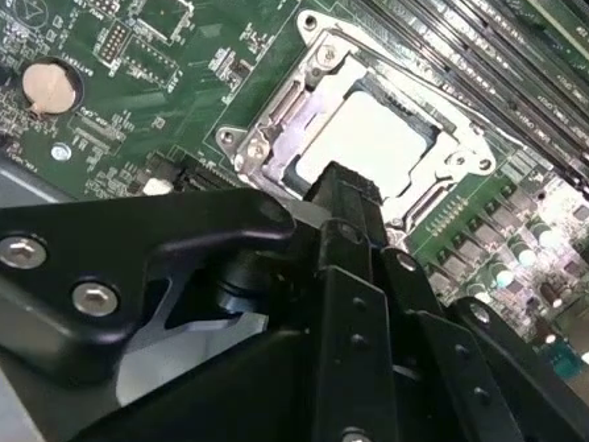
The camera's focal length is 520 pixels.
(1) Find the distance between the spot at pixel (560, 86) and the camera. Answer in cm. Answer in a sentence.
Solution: Seen from the camera, the spot at pixel (560, 86) lies at a depth of 20.5 cm.
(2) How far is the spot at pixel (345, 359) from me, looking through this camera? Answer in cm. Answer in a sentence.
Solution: Along the camera's viewing axis, the spot at pixel (345, 359) is 7.9 cm out.
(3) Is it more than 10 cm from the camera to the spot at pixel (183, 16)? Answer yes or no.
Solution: Yes
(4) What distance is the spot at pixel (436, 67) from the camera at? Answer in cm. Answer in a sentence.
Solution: The camera is separated from the spot at pixel (436, 67) by 20.3 cm.
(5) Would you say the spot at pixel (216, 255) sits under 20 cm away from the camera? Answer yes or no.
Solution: Yes
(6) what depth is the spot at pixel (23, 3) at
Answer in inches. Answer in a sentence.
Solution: In camera coordinates, the spot at pixel (23, 3) has a depth of 7.7 in.
